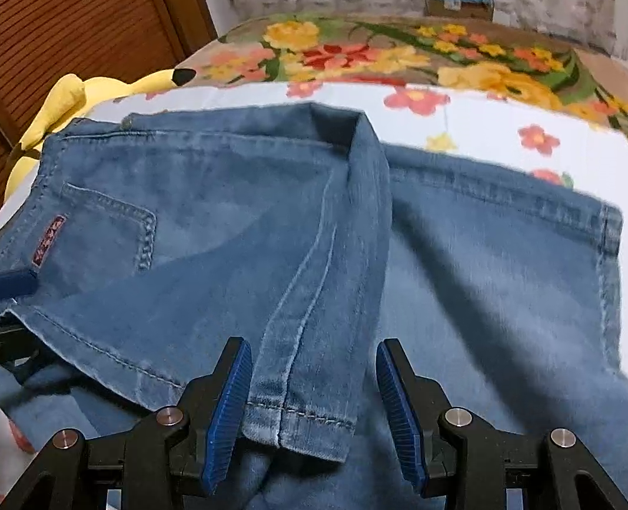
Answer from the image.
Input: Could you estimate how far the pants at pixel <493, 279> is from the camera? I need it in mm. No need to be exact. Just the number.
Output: 160
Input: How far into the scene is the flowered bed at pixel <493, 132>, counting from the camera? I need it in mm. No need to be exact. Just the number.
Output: 236
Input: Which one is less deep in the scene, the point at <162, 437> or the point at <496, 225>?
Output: point at <162, 437>
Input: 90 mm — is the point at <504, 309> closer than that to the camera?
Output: no
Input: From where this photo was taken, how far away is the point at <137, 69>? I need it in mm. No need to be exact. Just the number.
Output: 1005
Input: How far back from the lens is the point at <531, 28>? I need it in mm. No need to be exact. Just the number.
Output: 1339
